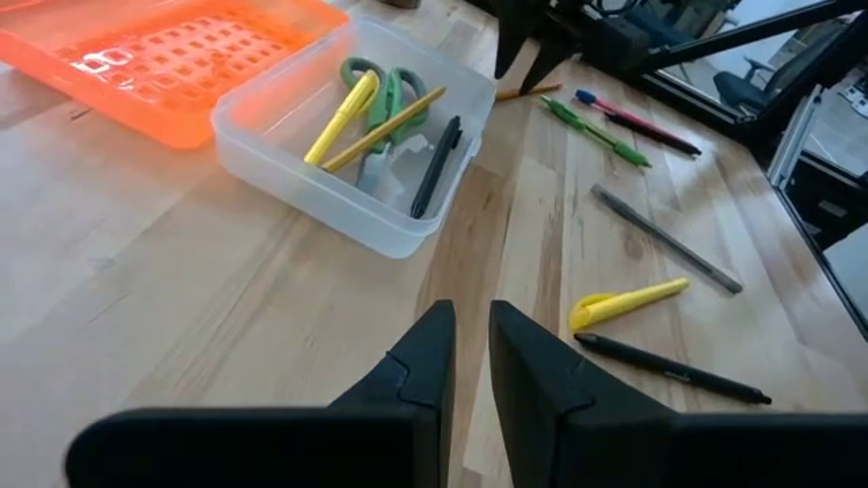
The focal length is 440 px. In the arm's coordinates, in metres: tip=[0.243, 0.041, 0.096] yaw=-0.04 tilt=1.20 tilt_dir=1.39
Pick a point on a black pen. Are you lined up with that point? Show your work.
Black pen: pixel (437, 167)
Where the gripper would land if it went straight down: (376, 473)
Gap right in the picture ~ 0.018 m
Gap up in the picture ~ 0.204 m
Picture right, in the arm's axes = (cos(yaw), sin(yaw)) = (cos(-0.04), sin(-0.04)) = (0.999, -0.040)
Picture up, in the arm's axes = (-sin(yaw), cos(yaw)) = (0.040, 0.999)
Move = gap right * picture right + gap up * picture up = 0.018 * (0.999, -0.040) + 0.204 * (0.040, 0.999) = (0.026, 0.203) m
Goal = tip + move = (0.243, 0.041) + (0.026, 0.203) = (0.269, 0.244) m
Distance to move = sqrt(0.026**2 + 0.203**2) = 0.205 m
Lined up (within 0.02 m)? 0.205 >= 0.02, so no
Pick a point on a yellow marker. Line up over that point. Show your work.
Yellow marker: pixel (341, 117)
Where the gripper would land if it went straight down: (376, 473)
Gap right in the picture ~ -0.054 m
Gap up in the picture ~ 0.211 m
Picture right, in the arm's axes = (cos(yaw), sin(yaw)) = (cos(-0.04), sin(-0.04)) = (0.999, -0.040)
Picture up, in the arm's axes = (-sin(yaw), cos(yaw)) = (0.040, 0.999)
Move = gap right * picture right + gap up * picture up = -0.054 * (0.999, -0.040) + 0.211 * (0.040, 0.999) = (-0.046, 0.213) m
Goal = tip + move = (0.243, 0.041) + (-0.046, 0.213) = (0.197, 0.254) m
Distance to move = sqrt((-0.046)**2 + 0.213**2) = 0.218 m
Lined up before moving (within 0.02 m)? 0.218 >= 0.02, so no
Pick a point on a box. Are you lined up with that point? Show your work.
Box: pixel (356, 141)
Where the gripper would land if it went straight down: (376, 473)
Gap right in the picture ~ -0.041 m
Gap up in the picture ~ 0.207 m
Picture right, in the arm's axes = (cos(yaw), sin(yaw)) = (cos(-0.04), sin(-0.04)) = (0.999, -0.040)
Picture up, in the arm's axes = (-sin(yaw), cos(yaw)) = (0.040, 0.999)
Move = gap right * picture right + gap up * picture up = -0.041 * (0.999, -0.040) + 0.207 * (0.040, 0.999) = (-0.033, 0.208) m
Goal = tip + move = (0.243, 0.041) + (-0.033, 0.208) = (0.210, 0.249) m
Distance to move = sqrt((-0.033)**2 + 0.208**2) = 0.211 m
Lined up (within 0.02 m)? 0.211 >= 0.02, so no
